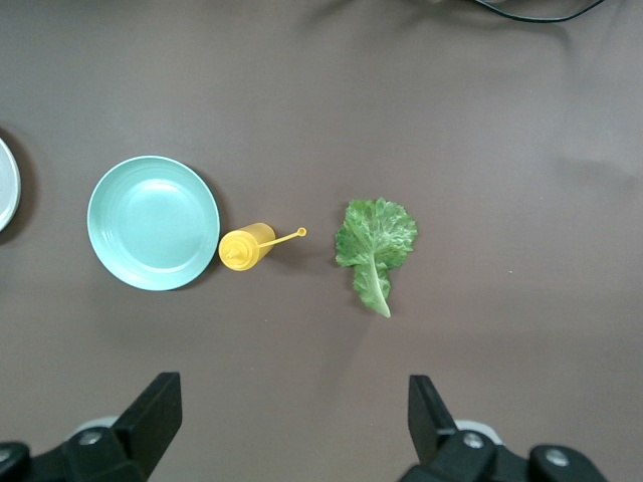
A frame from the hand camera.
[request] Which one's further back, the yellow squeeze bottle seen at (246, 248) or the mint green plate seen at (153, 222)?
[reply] The mint green plate.
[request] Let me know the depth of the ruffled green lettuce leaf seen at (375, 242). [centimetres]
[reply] 56.9 cm.
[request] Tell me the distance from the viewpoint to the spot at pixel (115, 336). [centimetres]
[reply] 61.9 cm.
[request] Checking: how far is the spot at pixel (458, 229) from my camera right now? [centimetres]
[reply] 58.2 cm.
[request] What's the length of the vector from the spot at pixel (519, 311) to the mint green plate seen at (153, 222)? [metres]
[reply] 0.577 m.
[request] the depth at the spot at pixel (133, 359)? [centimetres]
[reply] 62.3 cm.
